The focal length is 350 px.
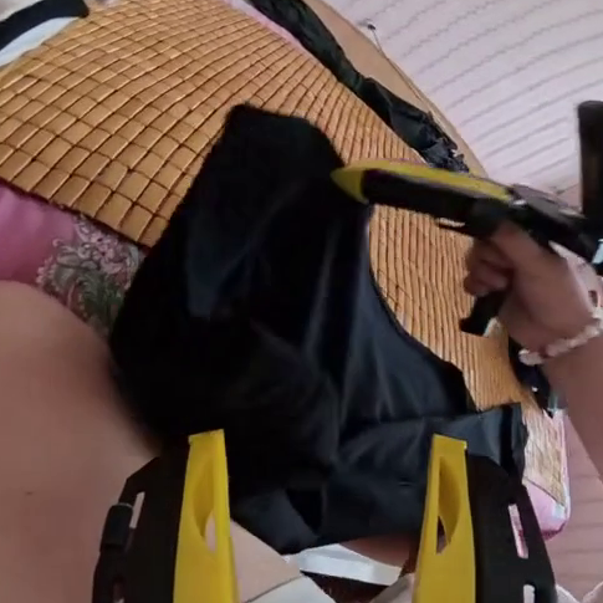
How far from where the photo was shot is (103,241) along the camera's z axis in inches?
13.19

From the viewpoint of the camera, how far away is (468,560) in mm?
57

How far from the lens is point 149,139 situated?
42.7 centimetres

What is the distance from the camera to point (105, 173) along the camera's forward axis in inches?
14.29

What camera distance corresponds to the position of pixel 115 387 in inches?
9.86

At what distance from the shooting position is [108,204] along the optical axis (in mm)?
349

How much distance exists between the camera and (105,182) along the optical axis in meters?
0.36

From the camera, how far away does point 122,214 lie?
0.35m

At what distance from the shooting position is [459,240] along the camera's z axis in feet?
3.50
